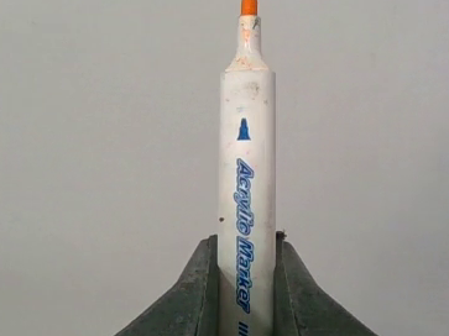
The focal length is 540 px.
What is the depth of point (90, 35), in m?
0.276
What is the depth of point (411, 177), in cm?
34.9
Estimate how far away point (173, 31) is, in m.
0.288
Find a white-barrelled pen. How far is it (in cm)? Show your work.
Pixel: (248, 79)
Edge pixels: (218, 237), (275, 237)
Span in the image = 275 - 218 = 57 px
Actual span ≈ 1.2 cm
Distance from the camera = focal length * actual span / span in the image = 540 * 1.2 / 57 = 11.4 cm
